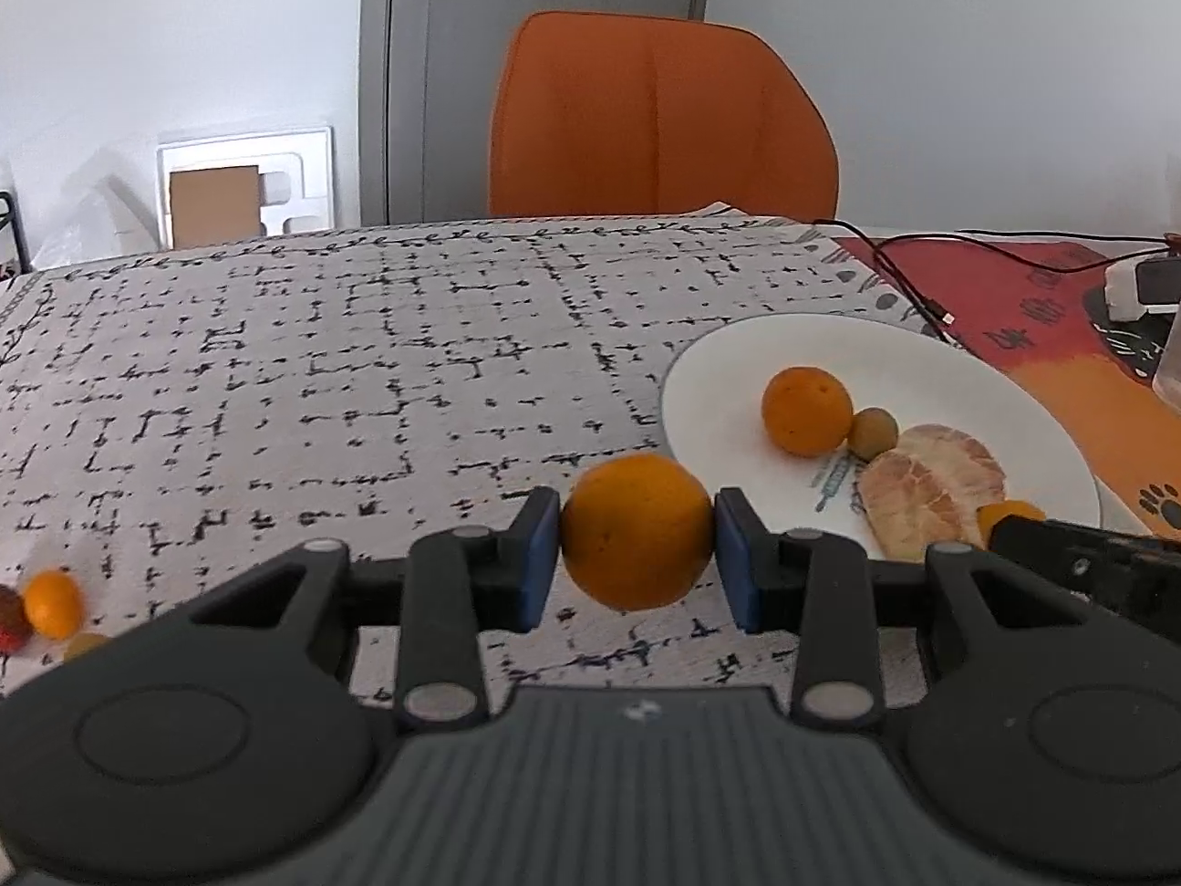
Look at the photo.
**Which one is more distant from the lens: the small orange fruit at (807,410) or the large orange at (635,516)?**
The small orange fruit

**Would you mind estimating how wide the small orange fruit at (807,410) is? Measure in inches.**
1.7 in

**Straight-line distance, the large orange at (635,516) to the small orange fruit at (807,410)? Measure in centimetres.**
17.9 cm

